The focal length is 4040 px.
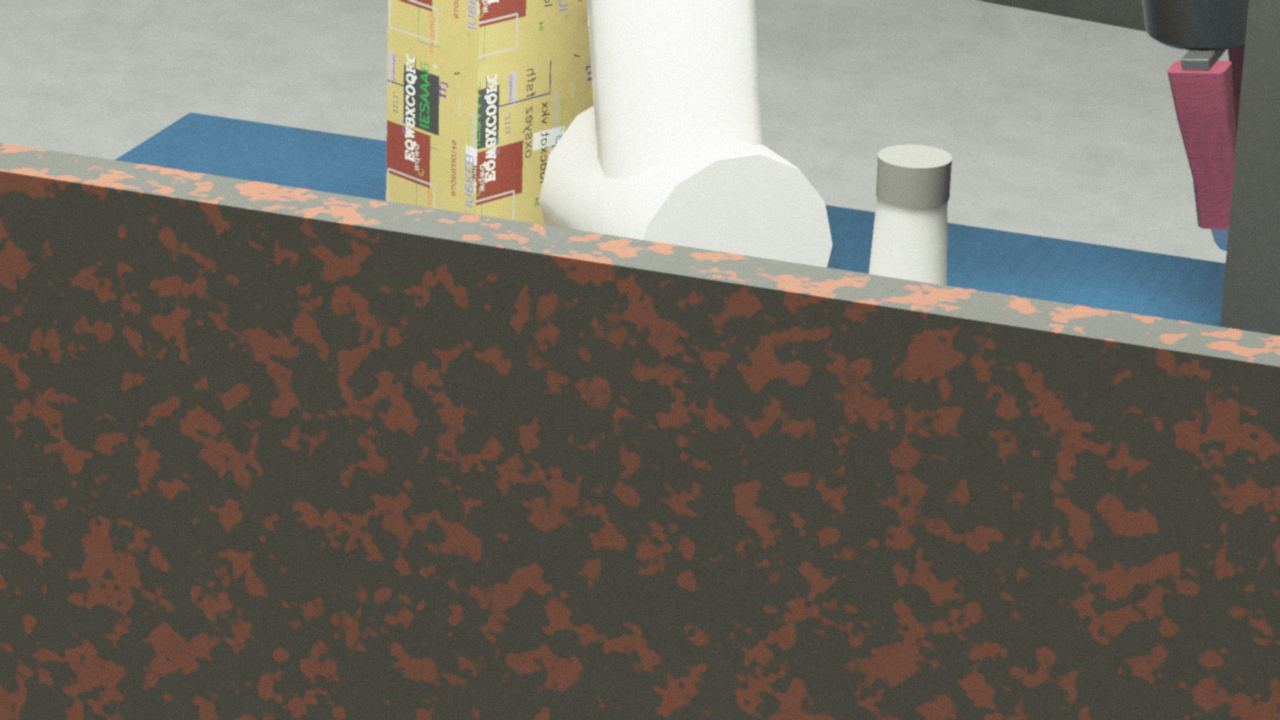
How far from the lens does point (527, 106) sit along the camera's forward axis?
6.304 ft

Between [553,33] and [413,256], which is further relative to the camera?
[553,33]

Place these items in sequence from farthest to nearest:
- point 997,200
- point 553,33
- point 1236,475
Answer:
point 997,200 > point 553,33 > point 1236,475

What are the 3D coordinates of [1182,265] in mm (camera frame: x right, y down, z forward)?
(297, -52, 2210)

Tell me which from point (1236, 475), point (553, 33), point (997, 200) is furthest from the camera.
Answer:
point (997, 200)

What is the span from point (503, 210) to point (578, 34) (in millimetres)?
92

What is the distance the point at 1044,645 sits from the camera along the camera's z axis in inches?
38.34

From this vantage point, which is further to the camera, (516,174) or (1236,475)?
(516,174)

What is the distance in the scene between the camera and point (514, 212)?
193.6cm

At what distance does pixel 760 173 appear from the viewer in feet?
6.01

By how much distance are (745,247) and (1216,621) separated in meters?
0.90

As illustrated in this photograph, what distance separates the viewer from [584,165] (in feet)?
6.16

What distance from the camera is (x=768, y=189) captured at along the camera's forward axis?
1836 mm

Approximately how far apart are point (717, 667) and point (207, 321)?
156 millimetres

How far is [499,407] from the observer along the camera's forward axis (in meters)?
1.00

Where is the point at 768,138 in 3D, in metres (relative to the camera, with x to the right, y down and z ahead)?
(0.140, -0.241, 4.399)

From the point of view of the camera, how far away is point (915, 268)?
163.5cm

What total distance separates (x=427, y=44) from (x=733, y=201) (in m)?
0.18

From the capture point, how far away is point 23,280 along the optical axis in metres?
1.04

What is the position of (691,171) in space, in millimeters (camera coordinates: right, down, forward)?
(23, -85, 1818)

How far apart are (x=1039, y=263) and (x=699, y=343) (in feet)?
4.08

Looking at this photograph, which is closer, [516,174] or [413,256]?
[413,256]

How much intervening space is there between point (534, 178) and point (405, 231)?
0.94m
